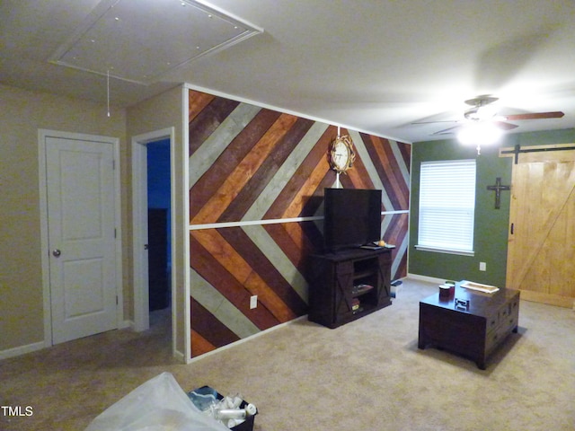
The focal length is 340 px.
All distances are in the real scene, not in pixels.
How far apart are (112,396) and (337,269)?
231 centimetres

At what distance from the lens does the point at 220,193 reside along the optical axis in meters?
3.12

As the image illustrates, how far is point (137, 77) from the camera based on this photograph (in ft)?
8.40

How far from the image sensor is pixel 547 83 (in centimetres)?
271

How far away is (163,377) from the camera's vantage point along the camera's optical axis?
1774mm

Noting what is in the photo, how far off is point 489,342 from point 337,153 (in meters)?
2.60

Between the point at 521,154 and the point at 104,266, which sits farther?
the point at 521,154

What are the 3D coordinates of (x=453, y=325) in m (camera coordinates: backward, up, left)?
(-3.04, -0.98, -1.48)

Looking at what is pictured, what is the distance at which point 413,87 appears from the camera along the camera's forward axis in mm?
2855

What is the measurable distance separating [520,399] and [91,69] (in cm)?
387

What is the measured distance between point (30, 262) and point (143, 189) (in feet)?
3.88

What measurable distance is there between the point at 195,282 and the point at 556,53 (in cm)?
308

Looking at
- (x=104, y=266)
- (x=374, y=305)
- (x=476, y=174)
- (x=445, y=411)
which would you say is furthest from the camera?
(x=476, y=174)

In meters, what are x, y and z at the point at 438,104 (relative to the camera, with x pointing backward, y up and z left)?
(-3.38, 1.10, -1.51)

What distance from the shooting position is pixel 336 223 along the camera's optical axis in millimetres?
3932

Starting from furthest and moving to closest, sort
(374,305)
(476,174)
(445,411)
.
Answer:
(476,174) → (374,305) → (445,411)

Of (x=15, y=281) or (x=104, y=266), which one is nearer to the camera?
(x=15, y=281)

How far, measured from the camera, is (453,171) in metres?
5.45

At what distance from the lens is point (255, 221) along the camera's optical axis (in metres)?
3.44

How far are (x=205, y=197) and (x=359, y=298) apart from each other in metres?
2.52

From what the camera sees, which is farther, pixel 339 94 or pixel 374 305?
pixel 374 305

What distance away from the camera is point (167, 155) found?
17.1ft

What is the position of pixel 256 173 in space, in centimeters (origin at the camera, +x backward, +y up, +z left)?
(-342, 42, 31)
